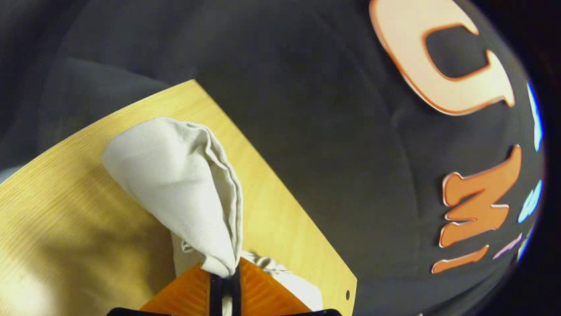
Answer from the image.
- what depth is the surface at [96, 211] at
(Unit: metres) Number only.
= 0.184
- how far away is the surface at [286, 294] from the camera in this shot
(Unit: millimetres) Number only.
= 88
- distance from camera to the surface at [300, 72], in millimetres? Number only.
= 375
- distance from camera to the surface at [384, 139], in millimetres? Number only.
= 403
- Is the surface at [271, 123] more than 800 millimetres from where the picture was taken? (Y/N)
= N
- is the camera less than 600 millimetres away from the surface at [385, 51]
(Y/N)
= Y
